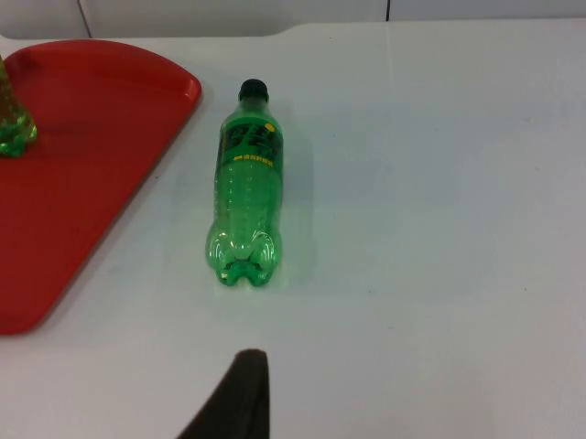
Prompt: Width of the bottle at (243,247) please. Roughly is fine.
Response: 6 cm

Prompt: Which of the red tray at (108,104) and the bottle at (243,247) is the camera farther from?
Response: The red tray

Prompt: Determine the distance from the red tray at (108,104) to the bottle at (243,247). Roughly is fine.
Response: 30 cm

